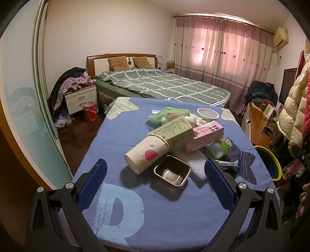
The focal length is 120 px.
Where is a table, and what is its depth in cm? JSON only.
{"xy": [120, 194], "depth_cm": 21.7}
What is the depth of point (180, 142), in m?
0.29
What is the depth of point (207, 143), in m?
0.31
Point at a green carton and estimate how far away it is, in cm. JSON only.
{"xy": [172, 132], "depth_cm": 30.4}
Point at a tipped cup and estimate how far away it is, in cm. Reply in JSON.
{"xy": [146, 155], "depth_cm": 24.8}
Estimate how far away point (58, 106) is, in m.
1.48
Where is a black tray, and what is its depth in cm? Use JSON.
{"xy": [172, 172], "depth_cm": 27.8}
